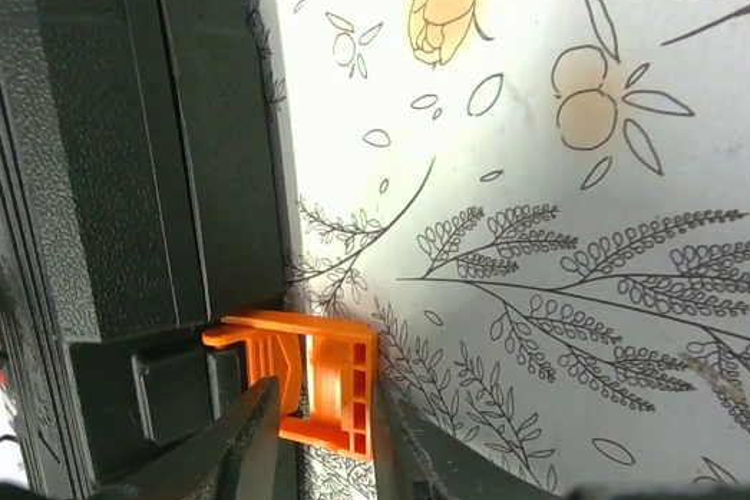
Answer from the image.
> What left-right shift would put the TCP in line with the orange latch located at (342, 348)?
0.5 cm right
